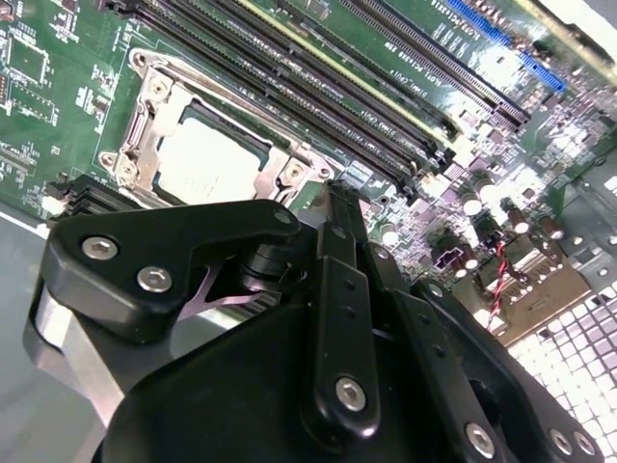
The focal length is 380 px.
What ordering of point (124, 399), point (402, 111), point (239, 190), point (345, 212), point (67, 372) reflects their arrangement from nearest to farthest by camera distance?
1. point (124, 399)
2. point (67, 372)
3. point (345, 212)
4. point (402, 111)
5. point (239, 190)

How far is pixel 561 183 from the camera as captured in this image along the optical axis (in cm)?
17.2

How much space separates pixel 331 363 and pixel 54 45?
181 millimetres

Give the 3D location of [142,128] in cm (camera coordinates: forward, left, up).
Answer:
(17.4, 7.6, 4.6)

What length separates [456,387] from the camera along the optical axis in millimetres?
75

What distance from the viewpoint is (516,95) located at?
15.3 cm

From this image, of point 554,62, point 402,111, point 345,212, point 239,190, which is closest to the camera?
point 554,62

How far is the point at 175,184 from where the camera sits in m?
0.186

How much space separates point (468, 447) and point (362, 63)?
0.136 meters

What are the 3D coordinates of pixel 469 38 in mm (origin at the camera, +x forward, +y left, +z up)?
(144, -61, 73)

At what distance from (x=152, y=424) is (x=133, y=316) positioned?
0.84 inches

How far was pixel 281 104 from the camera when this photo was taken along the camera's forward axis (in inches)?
6.45

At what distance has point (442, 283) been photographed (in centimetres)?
21.0

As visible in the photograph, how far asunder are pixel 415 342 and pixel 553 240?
134mm

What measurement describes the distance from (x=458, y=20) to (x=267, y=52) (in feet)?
0.242

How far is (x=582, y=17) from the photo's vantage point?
0.254ft

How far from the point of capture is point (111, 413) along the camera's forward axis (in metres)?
0.065

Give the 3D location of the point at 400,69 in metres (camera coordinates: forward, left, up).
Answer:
(0.152, -0.037, 0.064)

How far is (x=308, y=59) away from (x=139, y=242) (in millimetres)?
108

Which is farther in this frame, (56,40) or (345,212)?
(56,40)

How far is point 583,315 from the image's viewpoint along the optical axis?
158mm

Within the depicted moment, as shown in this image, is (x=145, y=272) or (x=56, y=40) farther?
(x=56, y=40)

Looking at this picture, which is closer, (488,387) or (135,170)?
(488,387)
